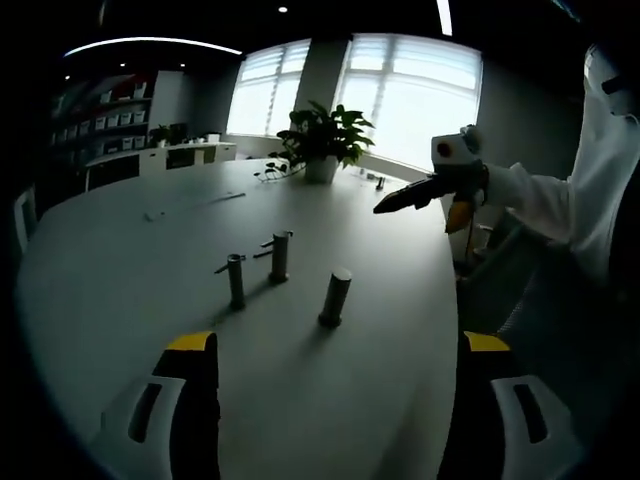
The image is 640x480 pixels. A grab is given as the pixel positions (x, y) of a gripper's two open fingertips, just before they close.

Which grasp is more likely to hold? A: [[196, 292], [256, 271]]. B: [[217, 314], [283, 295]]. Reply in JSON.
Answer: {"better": "A", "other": "misses"}

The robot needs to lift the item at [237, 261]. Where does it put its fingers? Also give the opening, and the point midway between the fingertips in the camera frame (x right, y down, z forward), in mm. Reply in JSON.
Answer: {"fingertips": [[209, 286], [249, 278]], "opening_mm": 45, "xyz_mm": [-106, 39, 195]}

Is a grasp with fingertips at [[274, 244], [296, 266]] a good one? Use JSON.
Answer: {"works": true}

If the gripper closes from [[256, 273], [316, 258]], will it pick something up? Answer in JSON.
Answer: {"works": false, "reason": "slips"}

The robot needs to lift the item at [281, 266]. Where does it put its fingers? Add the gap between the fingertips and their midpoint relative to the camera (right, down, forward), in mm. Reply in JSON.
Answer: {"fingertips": [[253, 264], [304, 249]], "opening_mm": 77, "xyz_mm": [-66, 15, 258]}

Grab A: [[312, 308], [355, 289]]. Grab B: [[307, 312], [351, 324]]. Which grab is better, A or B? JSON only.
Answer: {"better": "A", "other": "misses"}

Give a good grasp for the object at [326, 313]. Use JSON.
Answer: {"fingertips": [[316, 292], [355, 303]]}

